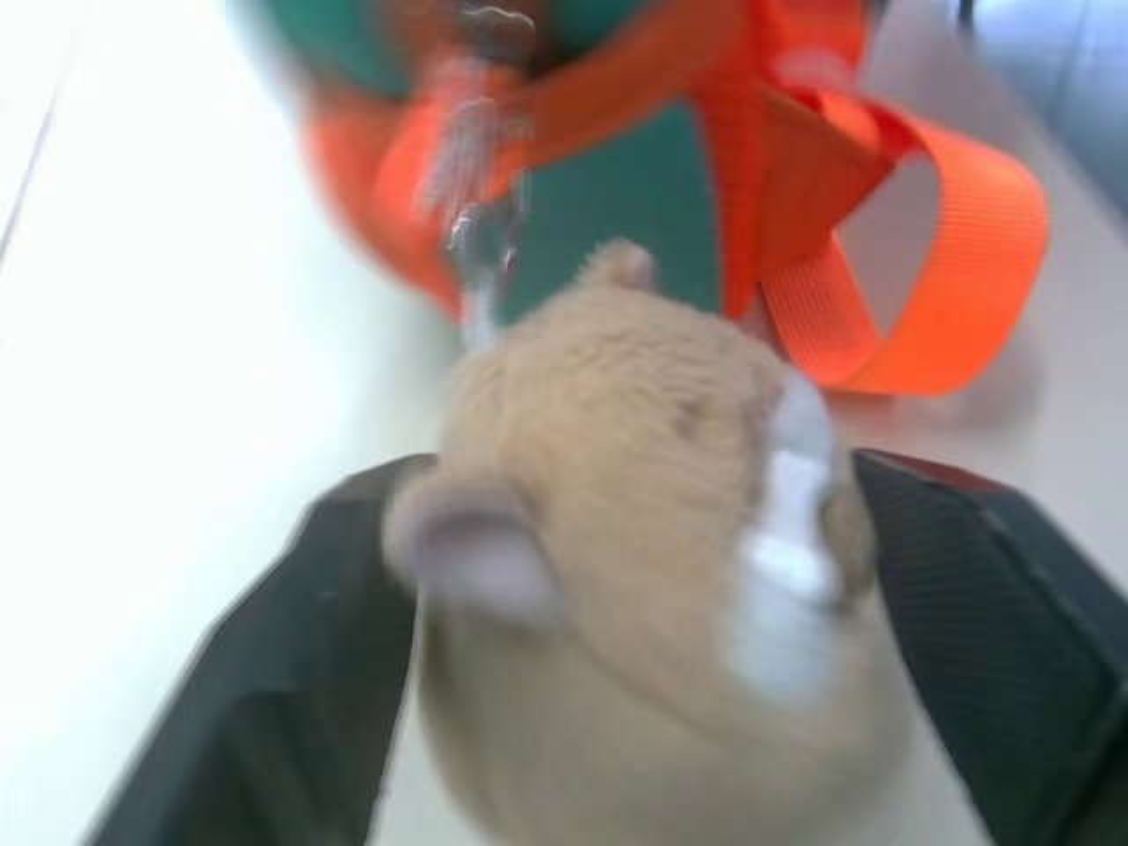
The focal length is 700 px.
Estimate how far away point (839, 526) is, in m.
0.081
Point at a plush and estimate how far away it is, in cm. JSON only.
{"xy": [631, 541], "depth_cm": 6.8}
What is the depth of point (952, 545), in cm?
7.3
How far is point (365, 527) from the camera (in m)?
0.073
